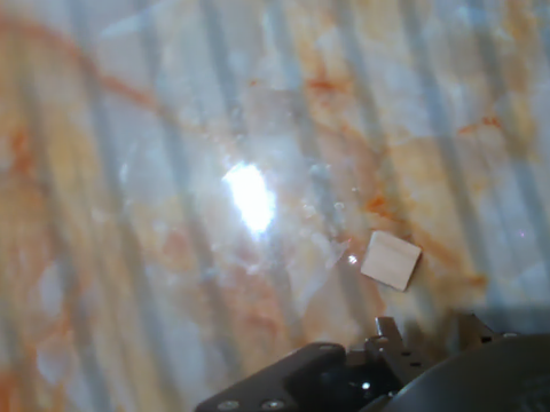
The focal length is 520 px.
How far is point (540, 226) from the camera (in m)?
0.356
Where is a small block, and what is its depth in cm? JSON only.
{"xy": [393, 255], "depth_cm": 32.3}
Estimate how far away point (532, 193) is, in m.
0.357
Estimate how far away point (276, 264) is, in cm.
35.3
